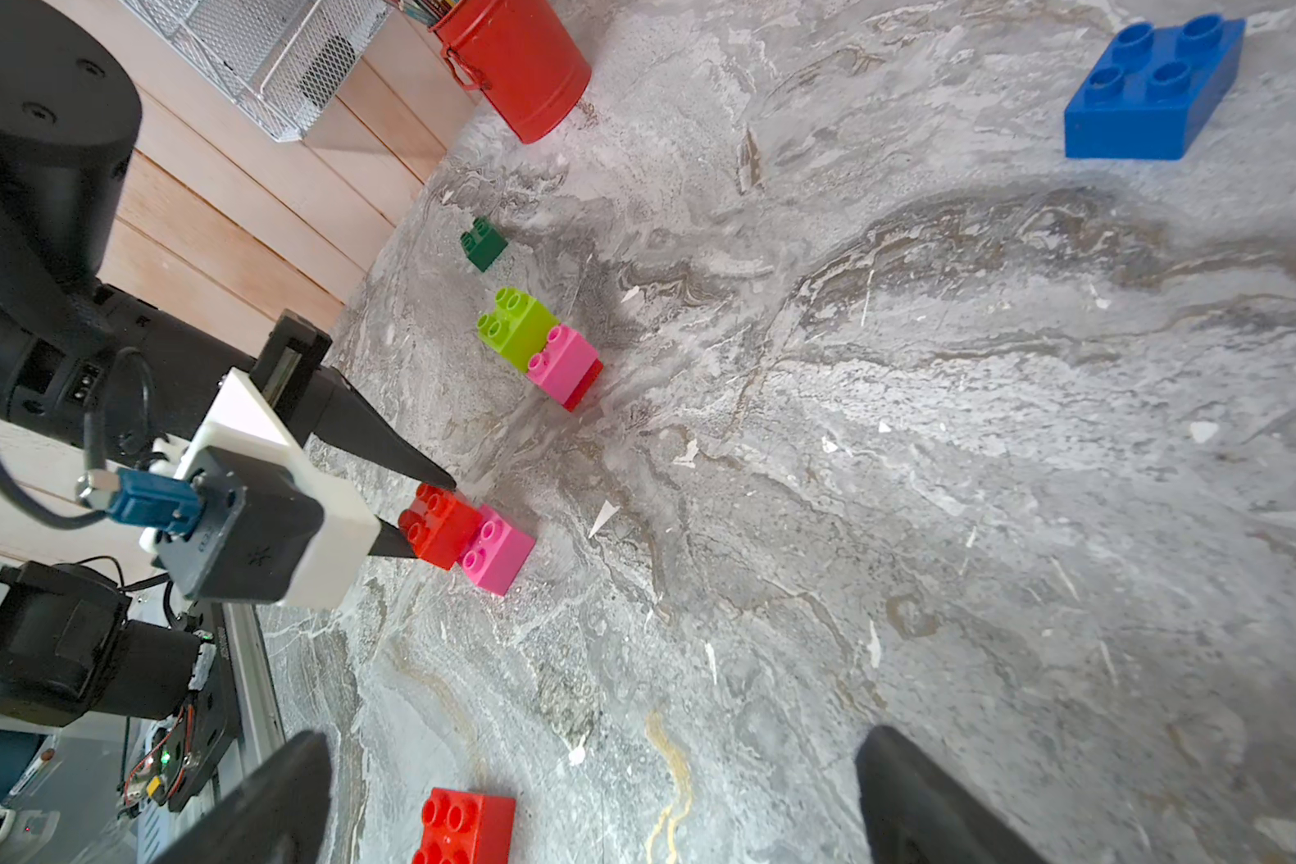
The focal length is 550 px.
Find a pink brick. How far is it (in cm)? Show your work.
Location: (501, 548)
Opposite edges: (474, 583), (509, 524)
Size in pixels = sqrt((509 - 474)^2 + (583 - 524)^2) = 69 px
Actual size: about 3.3 cm
Depth = focal length * actual size / size in pixels = 550 * 3.3 / 69 = 26.3 cm
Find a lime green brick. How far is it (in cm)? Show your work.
Location: (517, 326)
Opposite edges: (496, 351), (536, 300)
Size in pixels = sqrt((536 - 496)^2 + (351 - 300)^2) = 65 px
Actual size: about 3.2 cm
Depth = focal length * actual size / size in pixels = 550 * 3.2 / 65 = 27.1 cm
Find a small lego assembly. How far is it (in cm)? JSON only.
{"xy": [468, 825], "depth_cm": 21.4}
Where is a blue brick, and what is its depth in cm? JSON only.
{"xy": [1157, 84], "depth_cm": 16.9}
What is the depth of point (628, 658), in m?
0.226
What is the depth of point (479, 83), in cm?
49.3
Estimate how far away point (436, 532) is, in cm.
26.9
